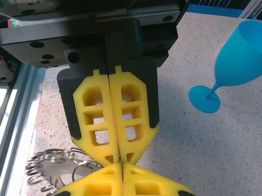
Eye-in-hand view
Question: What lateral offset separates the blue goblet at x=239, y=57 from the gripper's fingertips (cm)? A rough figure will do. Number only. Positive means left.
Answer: -18

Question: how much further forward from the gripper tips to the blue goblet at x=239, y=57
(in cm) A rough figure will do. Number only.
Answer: 20

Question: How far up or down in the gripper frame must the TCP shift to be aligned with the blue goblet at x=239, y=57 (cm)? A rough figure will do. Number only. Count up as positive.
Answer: +3

